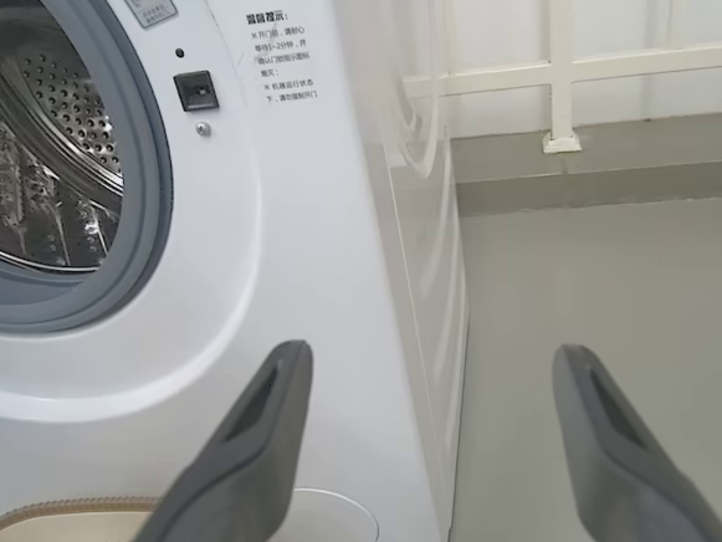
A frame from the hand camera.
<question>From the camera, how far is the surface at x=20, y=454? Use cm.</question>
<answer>Measured from the camera, the surface at x=20, y=454 is 54.5 centimeters away.</answer>
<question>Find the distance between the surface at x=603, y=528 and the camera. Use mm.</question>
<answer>The z-distance from the camera to the surface at x=603, y=528 is 80 millimeters.</answer>
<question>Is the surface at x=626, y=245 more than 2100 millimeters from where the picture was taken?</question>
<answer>No</answer>
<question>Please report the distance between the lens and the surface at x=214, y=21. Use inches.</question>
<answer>The camera is separated from the surface at x=214, y=21 by 12.8 inches.</answer>
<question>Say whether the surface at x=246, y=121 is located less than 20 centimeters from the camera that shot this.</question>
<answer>No</answer>
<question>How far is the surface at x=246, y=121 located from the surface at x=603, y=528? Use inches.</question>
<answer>The distance from the surface at x=246, y=121 to the surface at x=603, y=528 is 12.0 inches.</answer>
